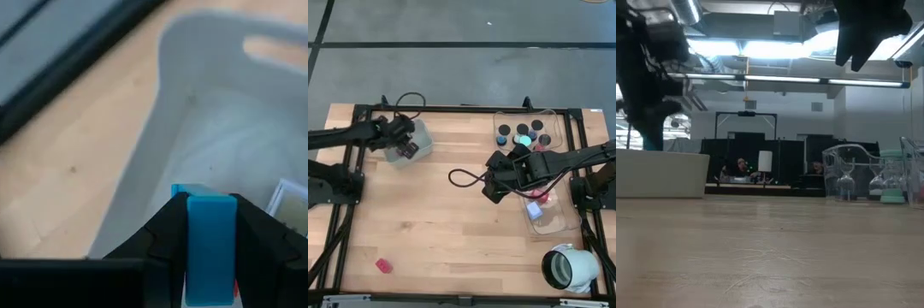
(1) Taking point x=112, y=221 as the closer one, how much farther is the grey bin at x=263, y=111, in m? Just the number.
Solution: 0.031
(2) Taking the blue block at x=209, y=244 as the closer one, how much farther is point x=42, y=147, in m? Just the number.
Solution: 0.173
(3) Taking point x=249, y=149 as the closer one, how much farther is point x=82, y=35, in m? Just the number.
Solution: 0.054
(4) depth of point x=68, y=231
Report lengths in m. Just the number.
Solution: 0.233
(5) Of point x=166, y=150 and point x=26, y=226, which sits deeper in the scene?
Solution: point x=26, y=226
